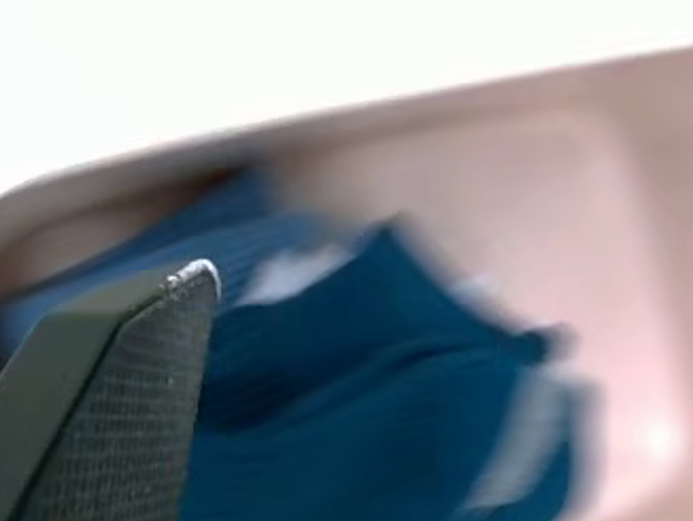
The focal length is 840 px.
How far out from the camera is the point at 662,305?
0.307 m

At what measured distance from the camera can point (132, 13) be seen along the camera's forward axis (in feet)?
0.812

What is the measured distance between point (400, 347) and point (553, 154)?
127 millimetres

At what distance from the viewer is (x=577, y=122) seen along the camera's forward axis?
0.972 ft

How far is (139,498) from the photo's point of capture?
0.081m

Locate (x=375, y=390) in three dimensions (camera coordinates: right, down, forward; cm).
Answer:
(0.7, 2.9, 19.2)

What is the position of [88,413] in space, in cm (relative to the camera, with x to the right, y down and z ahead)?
(-2.0, 1.2, 7.0)

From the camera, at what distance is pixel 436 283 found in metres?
0.210

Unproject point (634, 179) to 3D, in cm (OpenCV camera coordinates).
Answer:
(10.7, -3.0, 30.2)

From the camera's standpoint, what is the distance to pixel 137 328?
0.263ft

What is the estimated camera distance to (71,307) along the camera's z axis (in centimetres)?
8.1

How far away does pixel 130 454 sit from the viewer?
79mm

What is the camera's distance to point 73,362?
0.238 ft
